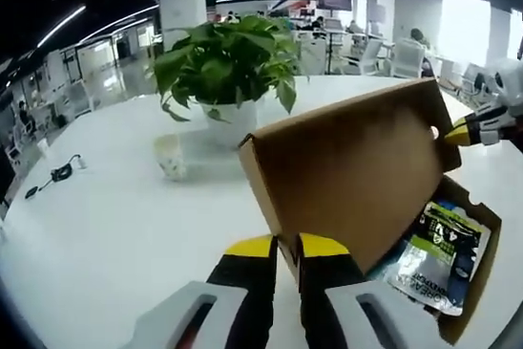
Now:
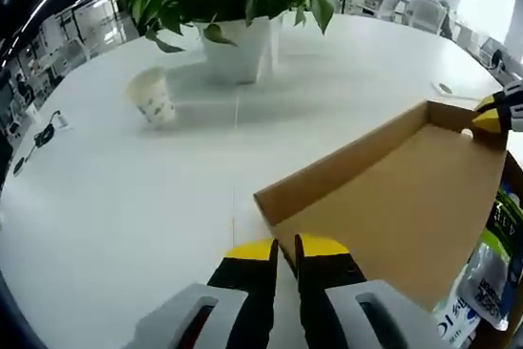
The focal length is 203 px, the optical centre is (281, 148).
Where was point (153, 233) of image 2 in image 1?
[174, 251]
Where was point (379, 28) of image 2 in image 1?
[355, 85]
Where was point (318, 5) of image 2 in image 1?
[284, 91]
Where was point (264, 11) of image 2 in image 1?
[249, 97]
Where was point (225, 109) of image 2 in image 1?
[224, 168]
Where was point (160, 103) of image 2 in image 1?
[177, 162]
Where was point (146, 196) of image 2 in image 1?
[168, 227]
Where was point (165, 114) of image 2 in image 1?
[179, 169]
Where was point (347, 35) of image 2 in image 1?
[323, 99]
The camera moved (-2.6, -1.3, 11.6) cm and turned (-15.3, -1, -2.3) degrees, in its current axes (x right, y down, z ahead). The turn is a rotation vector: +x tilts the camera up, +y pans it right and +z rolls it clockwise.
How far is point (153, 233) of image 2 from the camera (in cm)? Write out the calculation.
Match in image 1: (174, 251)
Lens distortion: too large to triangulate
Estimated depth: about 18.3 cm
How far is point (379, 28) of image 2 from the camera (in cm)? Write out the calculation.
Match in image 1: (355, 85)
Lens distortion: too large to triangulate
Estimated depth: about 64.0 cm
